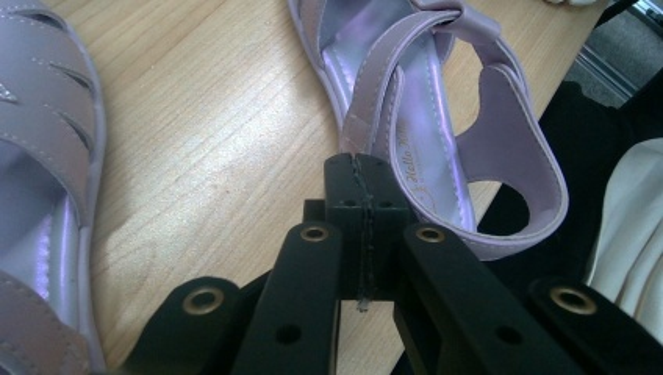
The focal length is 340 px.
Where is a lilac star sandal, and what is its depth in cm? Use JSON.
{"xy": [396, 91], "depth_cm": 9.8}
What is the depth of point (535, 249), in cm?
23.1
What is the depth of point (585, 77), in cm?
114.2
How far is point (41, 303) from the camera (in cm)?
7.0
